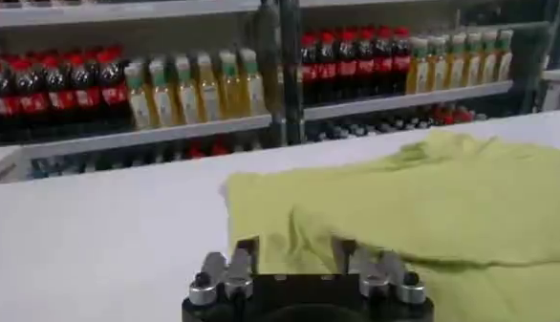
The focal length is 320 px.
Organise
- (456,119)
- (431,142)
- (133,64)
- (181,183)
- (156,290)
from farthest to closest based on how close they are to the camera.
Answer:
(456,119), (133,64), (431,142), (181,183), (156,290)

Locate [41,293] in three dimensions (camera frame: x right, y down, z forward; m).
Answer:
(-0.211, 0.117, 0.272)

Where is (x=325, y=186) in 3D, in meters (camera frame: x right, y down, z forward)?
(0.061, 0.035, 0.430)

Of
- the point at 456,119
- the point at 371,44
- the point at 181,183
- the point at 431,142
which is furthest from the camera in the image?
the point at 456,119

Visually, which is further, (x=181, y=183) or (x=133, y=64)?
(x=133, y=64)

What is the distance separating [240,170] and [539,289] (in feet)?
1.234

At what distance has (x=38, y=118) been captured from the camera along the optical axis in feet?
3.008

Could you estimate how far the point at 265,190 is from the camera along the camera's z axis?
0.425 meters

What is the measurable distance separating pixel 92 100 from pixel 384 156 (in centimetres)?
85.6

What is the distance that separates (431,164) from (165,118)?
0.804m

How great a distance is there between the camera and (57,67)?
35.61 inches

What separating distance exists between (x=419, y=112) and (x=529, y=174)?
1.041 meters

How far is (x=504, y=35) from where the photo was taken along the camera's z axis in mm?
1214

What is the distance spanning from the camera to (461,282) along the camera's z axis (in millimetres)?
254

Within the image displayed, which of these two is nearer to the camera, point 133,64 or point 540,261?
point 540,261

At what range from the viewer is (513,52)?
4.090 feet

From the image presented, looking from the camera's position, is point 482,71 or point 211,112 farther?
point 482,71

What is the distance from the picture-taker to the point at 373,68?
1121 mm

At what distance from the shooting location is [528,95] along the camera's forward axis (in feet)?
4.031

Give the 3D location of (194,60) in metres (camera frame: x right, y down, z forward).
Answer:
(-0.278, -0.325, 1.026)

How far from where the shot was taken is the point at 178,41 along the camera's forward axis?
1199 mm

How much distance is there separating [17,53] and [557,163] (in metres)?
1.527

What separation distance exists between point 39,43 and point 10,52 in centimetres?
10.9
